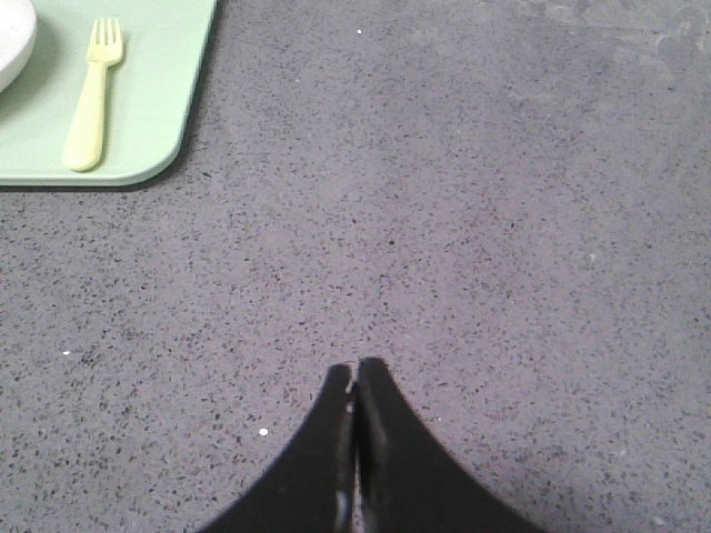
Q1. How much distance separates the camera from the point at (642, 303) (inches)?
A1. 11.4

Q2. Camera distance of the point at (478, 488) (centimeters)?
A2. 7.0

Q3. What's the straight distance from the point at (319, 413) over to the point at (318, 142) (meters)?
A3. 0.291

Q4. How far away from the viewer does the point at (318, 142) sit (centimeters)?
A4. 36.4

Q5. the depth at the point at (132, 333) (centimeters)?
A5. 27.3

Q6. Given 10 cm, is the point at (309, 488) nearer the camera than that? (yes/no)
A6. yes

